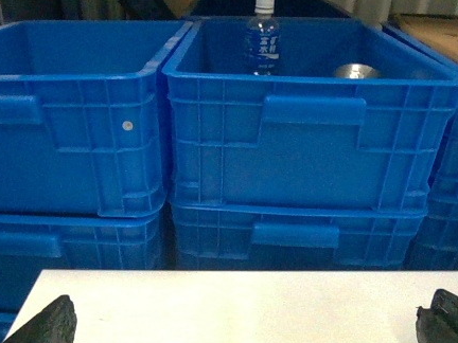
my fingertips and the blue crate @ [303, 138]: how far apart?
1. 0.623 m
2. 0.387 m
2. 0.387 m
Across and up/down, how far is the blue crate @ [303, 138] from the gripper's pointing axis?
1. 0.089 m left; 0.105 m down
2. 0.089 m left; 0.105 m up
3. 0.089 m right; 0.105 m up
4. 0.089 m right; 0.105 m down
4. 0.089 m right; 0.105 m down
